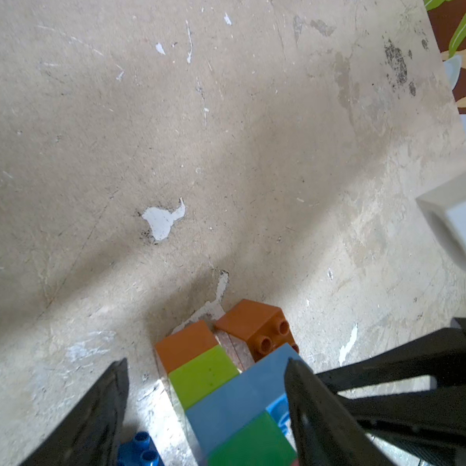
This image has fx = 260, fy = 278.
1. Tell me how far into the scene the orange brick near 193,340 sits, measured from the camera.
About 15.0 cm
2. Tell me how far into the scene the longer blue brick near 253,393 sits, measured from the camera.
About 12.0 cm
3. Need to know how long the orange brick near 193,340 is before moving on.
About 3.1 cm
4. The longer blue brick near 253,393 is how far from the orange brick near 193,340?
About 4.3 cm
